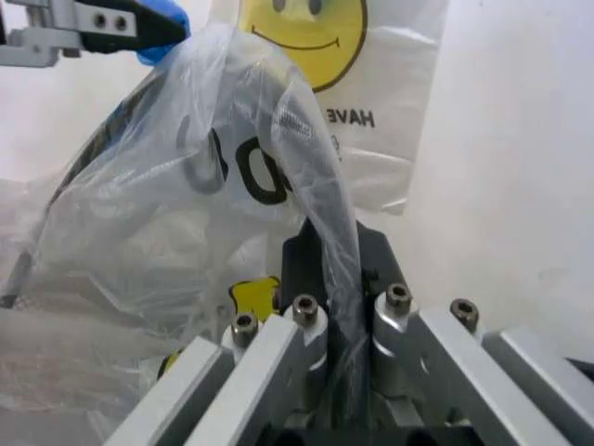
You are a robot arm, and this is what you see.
Q1. Say the depth of the spot at x=530, y=172. I need it in cm. Round it. Answer in JSON.
A1. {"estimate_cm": 36}

Q2. which one is more distant the spot at x=318, y=31 or the spot at x=434, y=203
Answer in JSON.
A2. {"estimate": "spot at x=434, y=203"}

Q3. Estimate the true distance between the spot at x=398, y=224 and the spot at x=384, y=152. I need it in cm. Round it. Answer in JSON.
A3. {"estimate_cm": 9}

Q4. Distance from the spot at x=530, y=172 to the spot at x=194, y=68 in cm? Round it. Answer in JSON.
A4. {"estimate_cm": 40}

Q5. For this image, determine the depth of the spot at x=394, y=124. I need it in cm. Round it. Answer in JSON.
A5. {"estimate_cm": 38}

